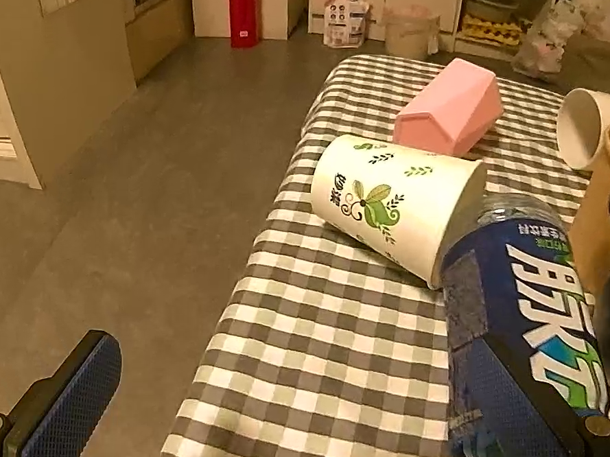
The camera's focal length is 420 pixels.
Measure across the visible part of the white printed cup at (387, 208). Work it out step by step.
Real span ≈ 5.5 cm
Opposite edges: (367, 245), (421, 150)
Apparent span = sqrt((421 - 367)^2 + (245 - 150)^2) = 109 px
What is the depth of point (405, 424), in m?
0.164
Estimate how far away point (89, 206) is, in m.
1.005
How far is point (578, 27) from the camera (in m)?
1.471
